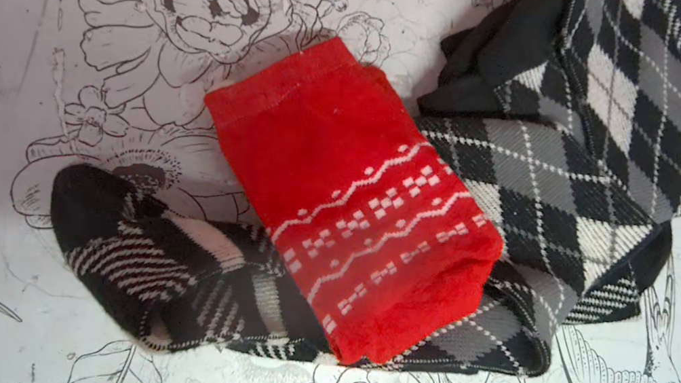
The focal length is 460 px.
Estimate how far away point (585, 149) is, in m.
0.20
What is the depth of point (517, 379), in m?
0.25
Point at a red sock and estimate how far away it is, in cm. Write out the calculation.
Pixel: (385, 238)
Edges: (286, 59), (436, 329)
Size in pixels = sqrt((436 - 286)^2 + (329 - 59)^2) = 309 px
True size: about 12.0 cm
Depth = focal length * true size / size in pixels = 460 * 12.0 / 309 = 17.9 cm
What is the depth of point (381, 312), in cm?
16.6
